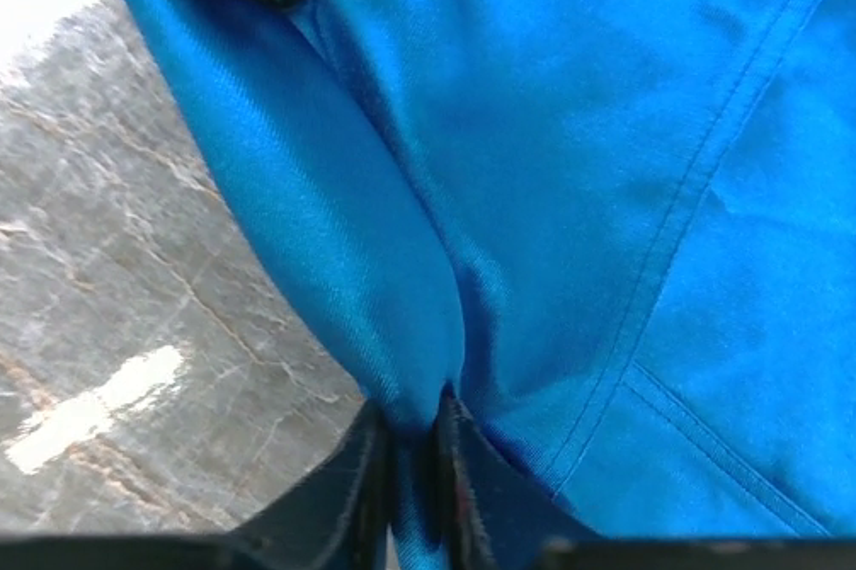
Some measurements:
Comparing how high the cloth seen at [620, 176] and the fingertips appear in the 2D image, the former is higher.
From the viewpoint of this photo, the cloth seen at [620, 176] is 15.4 cm away.
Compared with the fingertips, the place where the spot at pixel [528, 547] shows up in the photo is lower.
